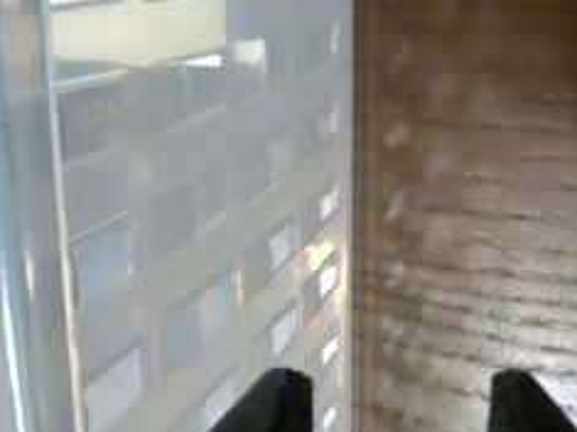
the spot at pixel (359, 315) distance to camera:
15.9 cm
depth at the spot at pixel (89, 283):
18.2 cm
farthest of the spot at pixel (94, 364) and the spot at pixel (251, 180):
the spot at pixel (94, 364)
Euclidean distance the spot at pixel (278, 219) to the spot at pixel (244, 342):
2.9 cm
